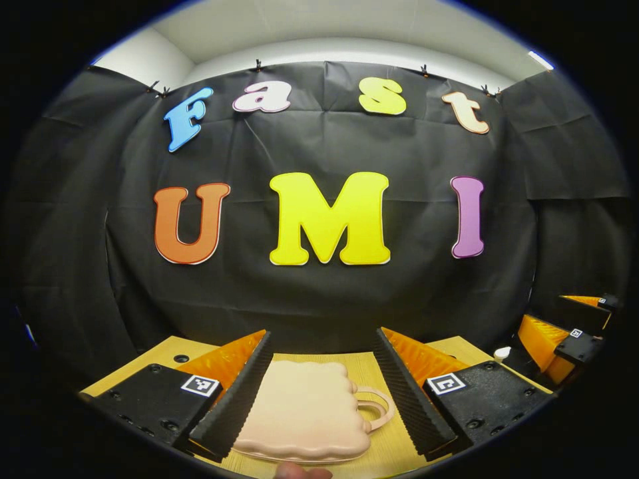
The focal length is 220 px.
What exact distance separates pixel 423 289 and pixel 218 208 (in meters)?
0.63

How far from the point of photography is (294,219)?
531 mm

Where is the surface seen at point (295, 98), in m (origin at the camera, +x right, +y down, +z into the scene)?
(-0.084, -0.528, 0.544)

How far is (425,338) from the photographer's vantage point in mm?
529

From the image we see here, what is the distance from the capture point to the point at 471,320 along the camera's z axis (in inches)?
20.74

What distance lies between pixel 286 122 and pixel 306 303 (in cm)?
59.2

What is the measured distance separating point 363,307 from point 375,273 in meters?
0.11

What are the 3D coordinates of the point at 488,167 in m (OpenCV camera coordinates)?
(0.601, -0.295, 0.530)

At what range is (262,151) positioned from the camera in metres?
0.54

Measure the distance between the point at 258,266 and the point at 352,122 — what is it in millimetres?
554

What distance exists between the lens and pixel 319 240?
0.53 m

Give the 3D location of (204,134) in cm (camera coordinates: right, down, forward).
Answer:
(-37.8, -38.7, 53.3)

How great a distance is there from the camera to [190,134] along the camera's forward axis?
0.52 m

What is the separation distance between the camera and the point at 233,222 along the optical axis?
53.5 cm

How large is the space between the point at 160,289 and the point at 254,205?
0.45m

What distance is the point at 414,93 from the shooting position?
557 mm

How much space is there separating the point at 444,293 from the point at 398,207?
12.59 inches

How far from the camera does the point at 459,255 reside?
531 millimetres
